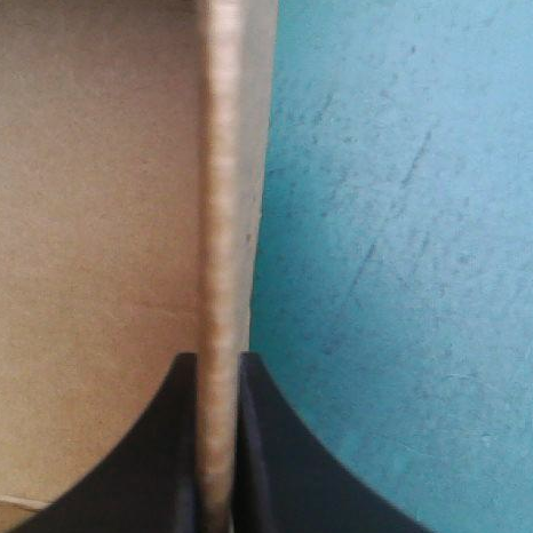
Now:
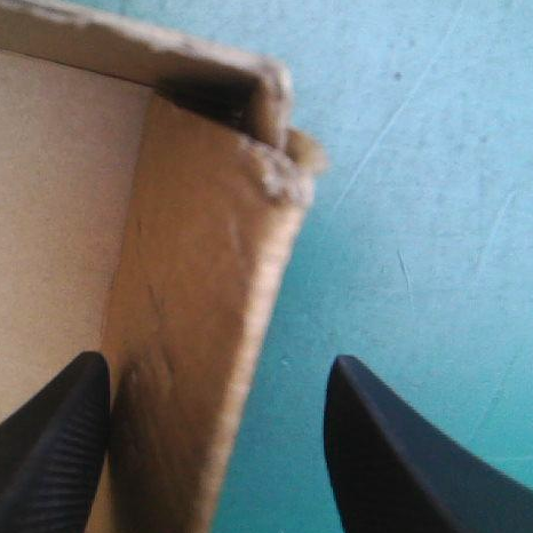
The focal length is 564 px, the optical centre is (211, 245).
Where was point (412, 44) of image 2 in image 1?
out of view
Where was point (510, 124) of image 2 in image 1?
out of view
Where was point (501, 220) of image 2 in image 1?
out of view
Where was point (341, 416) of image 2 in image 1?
on the gripper
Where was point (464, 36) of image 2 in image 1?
out of view
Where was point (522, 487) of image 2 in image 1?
on the gripper
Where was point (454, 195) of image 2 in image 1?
out of view
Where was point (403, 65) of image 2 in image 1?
out of view
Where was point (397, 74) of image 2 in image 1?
out of view
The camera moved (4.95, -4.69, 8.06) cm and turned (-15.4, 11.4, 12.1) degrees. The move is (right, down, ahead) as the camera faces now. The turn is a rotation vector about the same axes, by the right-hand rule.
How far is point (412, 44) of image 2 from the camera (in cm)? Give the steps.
Match in image 1: out of view, so can't triangulate
Depth ≈ 15.4 cm
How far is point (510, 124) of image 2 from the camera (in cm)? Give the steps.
Match in image 1: out of view, so can't triangulate
Depth ≈ 15.9 cm
